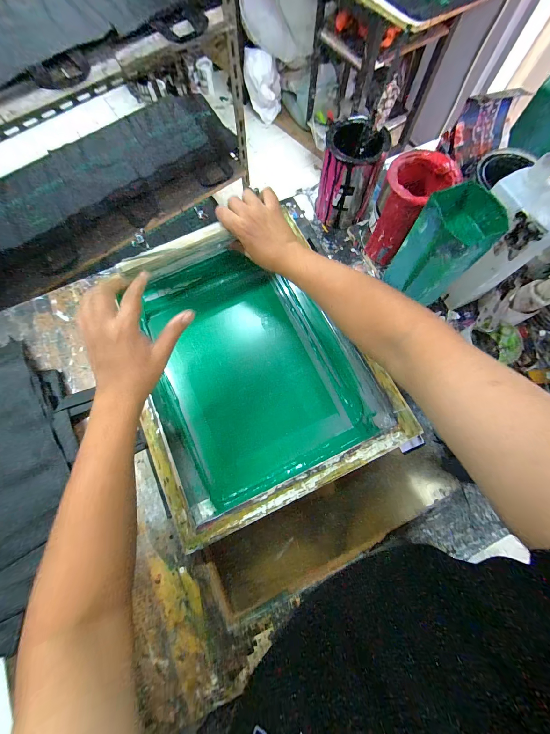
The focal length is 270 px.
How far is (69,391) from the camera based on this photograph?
486mm

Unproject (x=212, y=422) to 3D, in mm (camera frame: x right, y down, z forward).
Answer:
(-113, 98, 476)

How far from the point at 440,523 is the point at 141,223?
1301 mm

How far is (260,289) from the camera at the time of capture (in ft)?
1.75

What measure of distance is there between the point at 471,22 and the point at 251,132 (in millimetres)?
1298

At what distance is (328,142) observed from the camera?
17.74 inches

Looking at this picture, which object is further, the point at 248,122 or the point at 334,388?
the point at 248,122

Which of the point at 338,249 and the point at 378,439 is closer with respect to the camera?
the point at 378,439

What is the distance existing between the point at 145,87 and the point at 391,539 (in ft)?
9.82

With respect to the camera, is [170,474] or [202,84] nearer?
[170,474]

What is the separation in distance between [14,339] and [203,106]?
1.35 m

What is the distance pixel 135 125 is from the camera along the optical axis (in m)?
1.20

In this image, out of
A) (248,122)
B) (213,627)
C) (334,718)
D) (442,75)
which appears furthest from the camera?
(248,122)

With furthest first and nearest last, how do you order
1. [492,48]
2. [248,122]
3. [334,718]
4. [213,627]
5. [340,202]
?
[248,122], [492,48], [340,202], [213,627], [334,718]

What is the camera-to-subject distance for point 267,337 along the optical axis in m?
0.51

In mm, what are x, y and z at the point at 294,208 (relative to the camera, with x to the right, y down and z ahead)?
(43, -353, 592)

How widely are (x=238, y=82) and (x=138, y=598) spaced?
139.0 centimetres

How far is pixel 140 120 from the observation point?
3.966 feet

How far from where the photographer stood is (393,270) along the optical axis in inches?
19.03

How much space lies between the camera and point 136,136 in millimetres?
1222

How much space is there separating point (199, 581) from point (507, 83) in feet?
7.97

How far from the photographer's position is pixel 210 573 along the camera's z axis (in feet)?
1.35

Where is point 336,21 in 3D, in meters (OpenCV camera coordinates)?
(0.255, -1.444, 1.111)
